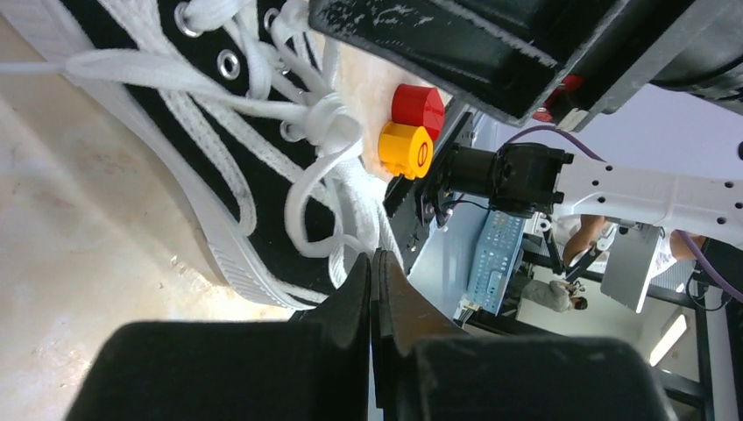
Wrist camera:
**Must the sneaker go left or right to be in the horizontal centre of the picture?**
right

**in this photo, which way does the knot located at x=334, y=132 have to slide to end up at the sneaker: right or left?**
left

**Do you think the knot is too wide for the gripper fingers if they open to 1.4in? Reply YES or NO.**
NO

